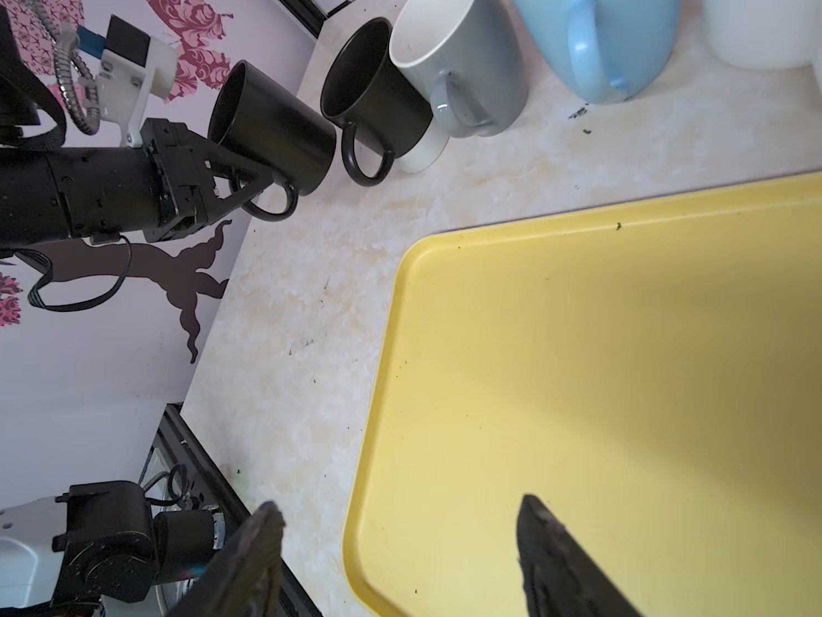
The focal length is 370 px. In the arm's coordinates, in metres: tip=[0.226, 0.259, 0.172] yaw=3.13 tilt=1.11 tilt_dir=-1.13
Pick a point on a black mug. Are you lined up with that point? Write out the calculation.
Black mug: at (271, 134)
Spot straight below the gripper: (596, 520)
Offset right in the picture ≈ -0.161 m
Offset up in the picture ≈ 0.275 m
Picture right, in the arm's axes = (cos(yaw), sin(yaw)) = (cos(3.13), sin(3.13)) = (-1.000, 0.012)
Picture up, in the arm's axes = (-sin(yaw), cos(yaw)) = (-0.012, -1.000)
Move = offset right × picture right + offset up × picture up = -0.161 × (-1.000, 0.012) + 0.275 × (-0.012, -1.000) = (0.158, -0.277) m
Goal = tip + move = (0.226, 0.259) + (0.158, -0.277) = (0.384, -0.018) m
Distance to move = √(0.158² + (-0.277)²) = 0.319 m
Lined up (within 0.02 m)? 0.319 ≥ 0.02, so no
